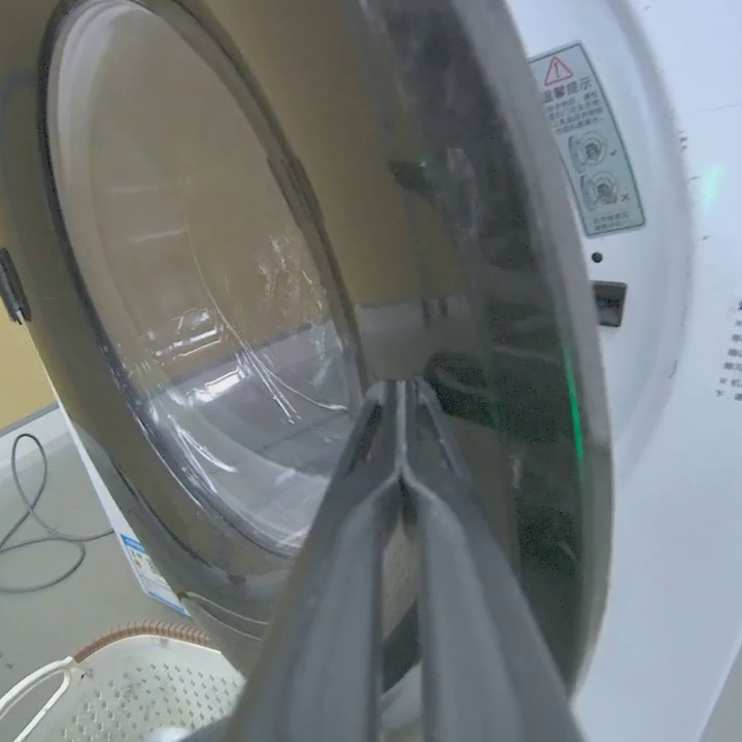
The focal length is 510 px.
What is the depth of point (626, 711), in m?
0.34
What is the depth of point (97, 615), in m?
0.67
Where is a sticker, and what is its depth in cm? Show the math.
Pixel: (580, 114)
Opposite edges: (557, 49), (618, 231)
Span in pixels = sqrt((618 - 557)^2 + (231 - 49)^2) = 192 px
Real span ≈ 8.0 cm
Distance = focal length * real span / span in pixels = 510 * 8.0 / 192 = 21.2 cm
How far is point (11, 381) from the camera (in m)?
0.98
